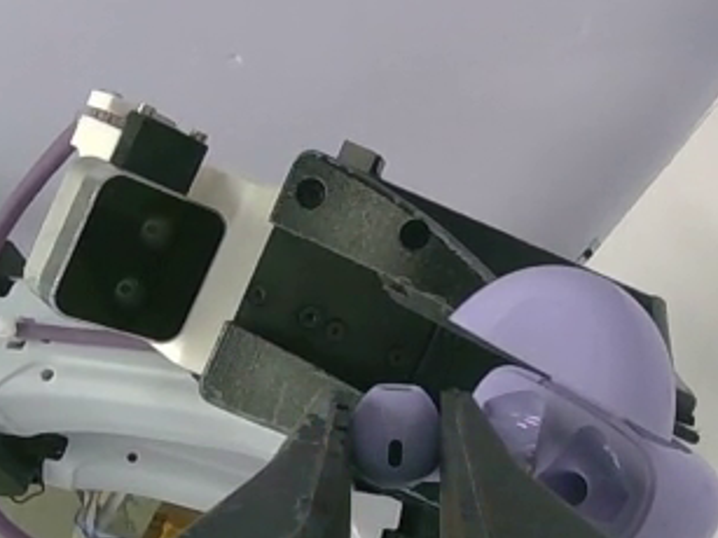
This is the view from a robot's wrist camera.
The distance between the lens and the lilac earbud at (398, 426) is 14 cm.
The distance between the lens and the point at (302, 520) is 9 cm.
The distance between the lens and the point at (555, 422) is 14 cm.
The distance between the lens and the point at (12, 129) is 72 cm.
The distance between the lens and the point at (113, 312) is 25 cm.
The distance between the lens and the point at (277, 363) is 23 cm.
